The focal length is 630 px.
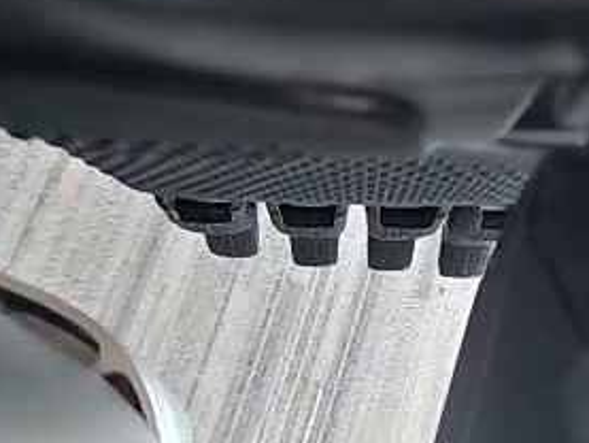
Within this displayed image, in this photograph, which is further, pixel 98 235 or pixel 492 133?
pixel 98 235

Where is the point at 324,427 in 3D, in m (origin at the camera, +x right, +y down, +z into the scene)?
(0.030, 0.221, 0.663)

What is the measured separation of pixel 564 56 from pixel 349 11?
16 millimetres

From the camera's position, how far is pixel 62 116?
6.7 cm

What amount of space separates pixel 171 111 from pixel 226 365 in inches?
23.43

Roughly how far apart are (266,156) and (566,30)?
0.036 m

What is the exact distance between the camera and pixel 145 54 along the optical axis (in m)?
0.055

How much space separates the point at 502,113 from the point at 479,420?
28 millimetres

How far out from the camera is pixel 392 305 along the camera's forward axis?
728 mm

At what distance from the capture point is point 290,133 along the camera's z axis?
60mm

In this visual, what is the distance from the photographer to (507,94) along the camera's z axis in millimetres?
52

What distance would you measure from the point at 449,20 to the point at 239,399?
0.618 metres

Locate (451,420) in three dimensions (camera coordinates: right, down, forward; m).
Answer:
(0.017, 0.021, 0.065)

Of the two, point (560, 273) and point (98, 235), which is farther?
point (98, 235)

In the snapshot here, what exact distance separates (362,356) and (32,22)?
671mm

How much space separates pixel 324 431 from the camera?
662mm

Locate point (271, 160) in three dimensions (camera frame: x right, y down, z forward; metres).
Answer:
(-0.003, -0.007, 0.076)

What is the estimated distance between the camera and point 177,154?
0.269 feet

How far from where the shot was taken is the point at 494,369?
5.7cm

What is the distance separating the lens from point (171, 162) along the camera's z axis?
8.5 cm
